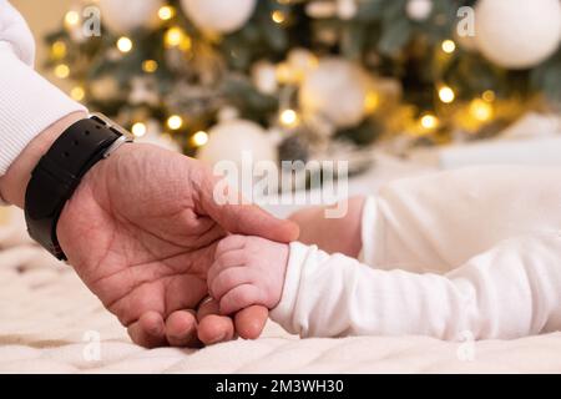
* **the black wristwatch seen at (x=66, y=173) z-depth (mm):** 652
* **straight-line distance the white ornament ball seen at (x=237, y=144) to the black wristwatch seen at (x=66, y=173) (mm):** 618
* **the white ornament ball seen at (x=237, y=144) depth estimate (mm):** 1266
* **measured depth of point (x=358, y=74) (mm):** 1452
